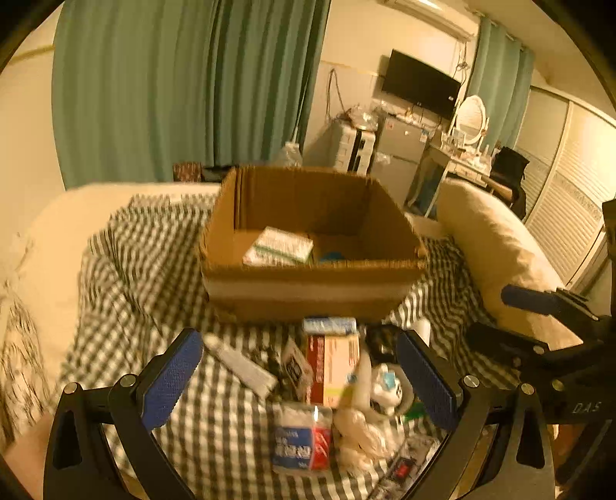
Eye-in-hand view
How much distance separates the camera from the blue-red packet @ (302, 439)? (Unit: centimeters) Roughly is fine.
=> 22 centimeters.
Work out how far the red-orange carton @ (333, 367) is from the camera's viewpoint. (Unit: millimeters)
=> 290 millimeters.
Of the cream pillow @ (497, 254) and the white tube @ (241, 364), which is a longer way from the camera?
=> The cream pillow.
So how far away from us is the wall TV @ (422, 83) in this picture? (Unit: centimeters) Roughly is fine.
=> 138 centimeters.
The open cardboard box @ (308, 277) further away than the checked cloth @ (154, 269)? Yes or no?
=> No.
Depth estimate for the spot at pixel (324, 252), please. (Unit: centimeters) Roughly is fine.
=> 46 centimeters.
